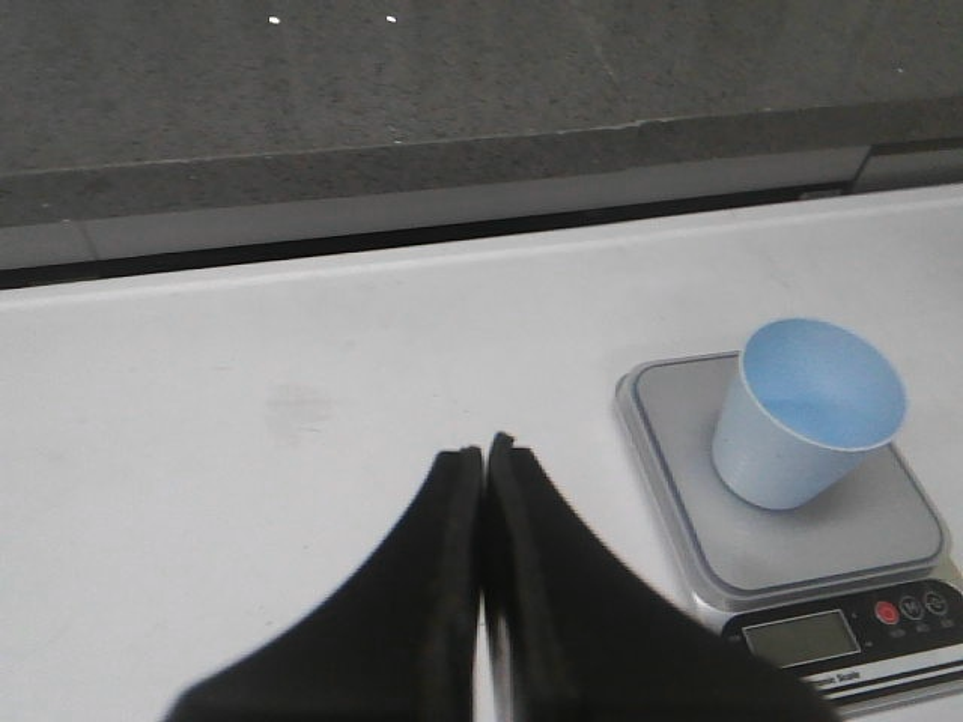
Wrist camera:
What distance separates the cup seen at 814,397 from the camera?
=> 378mm
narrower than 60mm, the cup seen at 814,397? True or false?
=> false
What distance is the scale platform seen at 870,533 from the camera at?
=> 387mm
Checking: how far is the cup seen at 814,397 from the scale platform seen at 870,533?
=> 79mm
